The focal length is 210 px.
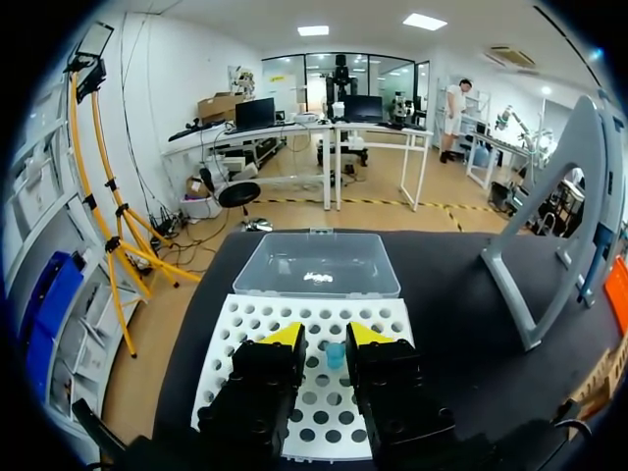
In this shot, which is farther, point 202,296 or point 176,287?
point 176,287

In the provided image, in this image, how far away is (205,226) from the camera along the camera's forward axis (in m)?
1.719

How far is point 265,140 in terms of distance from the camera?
2872mm

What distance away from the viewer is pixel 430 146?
3.876 meters

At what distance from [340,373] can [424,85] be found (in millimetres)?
6040

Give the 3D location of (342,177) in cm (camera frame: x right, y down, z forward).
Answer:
(22.4, -82.4, 240.3)

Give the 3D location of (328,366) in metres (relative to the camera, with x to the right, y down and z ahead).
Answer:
(0.002, 0.067, 0.103)

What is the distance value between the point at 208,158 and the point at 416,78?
17.199 ft

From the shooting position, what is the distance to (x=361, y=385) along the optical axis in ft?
0.218

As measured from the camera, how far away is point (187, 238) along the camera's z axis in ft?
5.186

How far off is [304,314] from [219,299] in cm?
13.8

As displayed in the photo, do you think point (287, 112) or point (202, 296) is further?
point (287, 112)

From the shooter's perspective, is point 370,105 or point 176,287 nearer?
point 176,287

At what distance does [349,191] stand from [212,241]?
55.36 inches

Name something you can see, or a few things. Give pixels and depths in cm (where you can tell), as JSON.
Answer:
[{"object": "white tip rack", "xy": [256, 325], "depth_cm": 12.8}, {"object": "clear lidded box", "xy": [316, 266]}]

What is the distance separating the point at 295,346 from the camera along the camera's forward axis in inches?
3.33

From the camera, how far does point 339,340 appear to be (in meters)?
0.116

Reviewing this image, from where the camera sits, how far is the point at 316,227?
1637 mm
